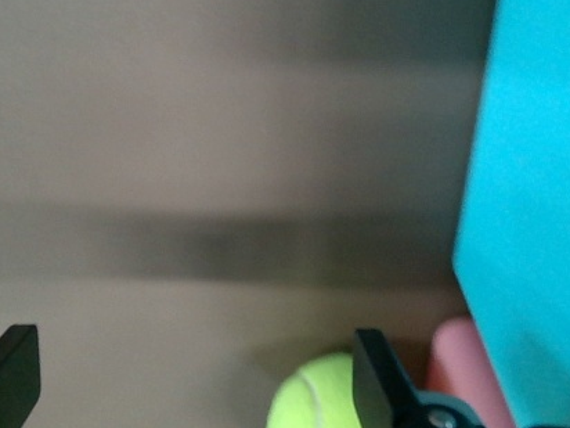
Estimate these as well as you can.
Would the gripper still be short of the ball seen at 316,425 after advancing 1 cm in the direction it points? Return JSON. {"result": true}
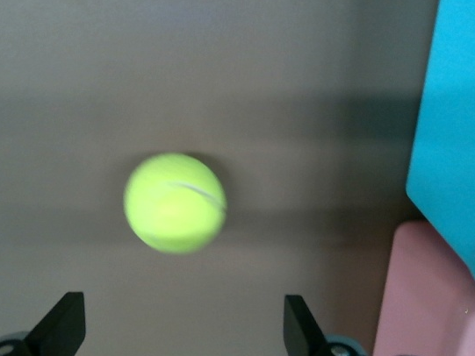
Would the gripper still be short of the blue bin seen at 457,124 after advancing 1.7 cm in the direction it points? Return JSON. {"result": true}
